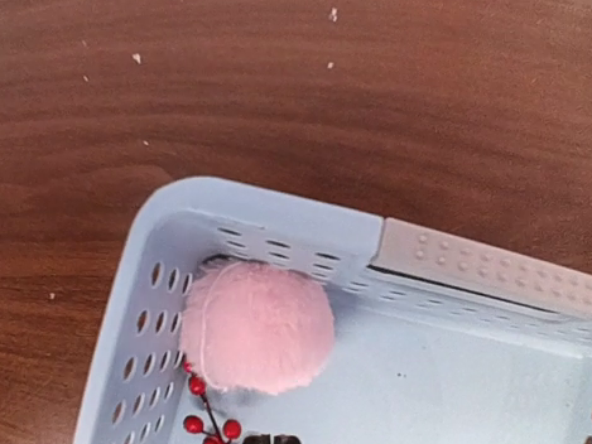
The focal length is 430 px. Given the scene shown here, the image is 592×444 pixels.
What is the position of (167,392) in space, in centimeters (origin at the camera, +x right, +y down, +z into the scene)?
(-5.1, 7.0, 15.9)

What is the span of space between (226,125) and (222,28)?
62 millimetres

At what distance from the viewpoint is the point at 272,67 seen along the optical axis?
21.4 centimetres

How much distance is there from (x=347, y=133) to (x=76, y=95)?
0.491 feet

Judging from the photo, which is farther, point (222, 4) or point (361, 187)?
point (222, 4)

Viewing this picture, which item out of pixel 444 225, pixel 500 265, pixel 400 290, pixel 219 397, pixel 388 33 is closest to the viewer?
pixel 500 265

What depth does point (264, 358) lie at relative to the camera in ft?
0.461

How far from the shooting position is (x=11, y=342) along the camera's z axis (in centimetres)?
18.1

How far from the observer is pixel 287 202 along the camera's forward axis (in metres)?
0.112

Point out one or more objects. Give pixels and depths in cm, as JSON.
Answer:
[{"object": "fluffy pink ball", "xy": [258, 326], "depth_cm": 14.0}, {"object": "holey blue basket", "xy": [485, 266], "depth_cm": 10.8}]

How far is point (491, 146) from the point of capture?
20.5cm

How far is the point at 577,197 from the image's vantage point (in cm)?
20.0

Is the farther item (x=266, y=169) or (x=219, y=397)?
(x=266, y=169)

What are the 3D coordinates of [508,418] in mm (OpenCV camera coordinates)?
(102, 92, 172)

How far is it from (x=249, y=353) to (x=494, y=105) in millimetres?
179

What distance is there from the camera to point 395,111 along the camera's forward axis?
209mm

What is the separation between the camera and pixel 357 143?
20.4 cm
